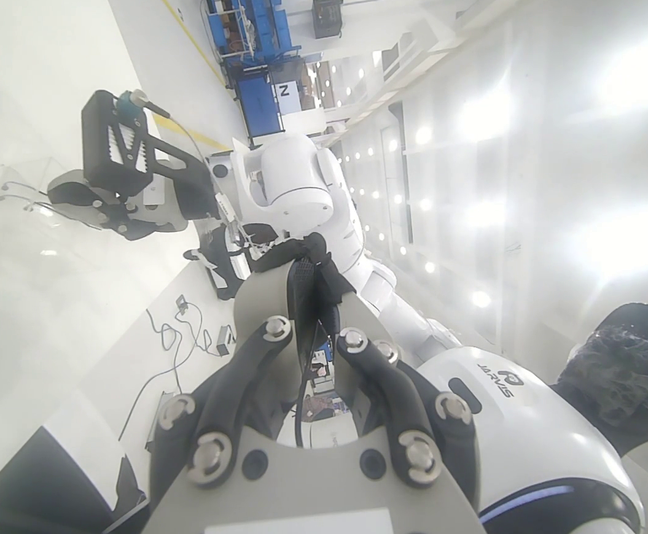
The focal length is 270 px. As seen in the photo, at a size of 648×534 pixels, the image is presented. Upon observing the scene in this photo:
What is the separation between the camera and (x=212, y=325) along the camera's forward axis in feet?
6.883

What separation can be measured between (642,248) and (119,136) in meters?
2.793

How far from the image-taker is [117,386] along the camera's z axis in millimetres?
1134

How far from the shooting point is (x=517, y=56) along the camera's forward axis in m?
2.602

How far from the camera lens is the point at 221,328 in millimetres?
2214

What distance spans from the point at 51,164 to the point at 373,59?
6.127 metres

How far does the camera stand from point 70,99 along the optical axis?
356mm

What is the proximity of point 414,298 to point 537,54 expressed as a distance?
4.398m

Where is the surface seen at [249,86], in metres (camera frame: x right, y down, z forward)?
(-1.458, -3.504, 5.336)

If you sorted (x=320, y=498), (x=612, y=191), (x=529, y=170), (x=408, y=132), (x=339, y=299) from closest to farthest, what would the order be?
(x=320, y=498), (x=339, y=299), (x=612, y=191), (x=529, y=170), (x=408, y=132)

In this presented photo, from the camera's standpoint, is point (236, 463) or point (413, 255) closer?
point (236, 463)

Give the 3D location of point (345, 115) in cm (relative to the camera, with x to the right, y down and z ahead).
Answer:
(47.8, -341.7, 620.2)

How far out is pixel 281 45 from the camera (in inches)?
183.96

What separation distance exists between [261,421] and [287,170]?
0.226m

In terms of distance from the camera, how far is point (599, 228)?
215.2 cm

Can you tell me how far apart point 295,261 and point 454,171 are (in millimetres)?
4379

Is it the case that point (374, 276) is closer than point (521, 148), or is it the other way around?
point (374, 276)

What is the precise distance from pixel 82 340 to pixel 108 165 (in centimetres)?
23.3

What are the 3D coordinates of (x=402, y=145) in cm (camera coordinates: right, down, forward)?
(148.1, -231.9, 525.3)

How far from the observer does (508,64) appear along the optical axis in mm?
2694

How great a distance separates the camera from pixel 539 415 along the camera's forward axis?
0.275m

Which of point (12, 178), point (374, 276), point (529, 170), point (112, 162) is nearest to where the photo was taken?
point (112, 162)

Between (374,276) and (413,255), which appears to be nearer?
(374,276)
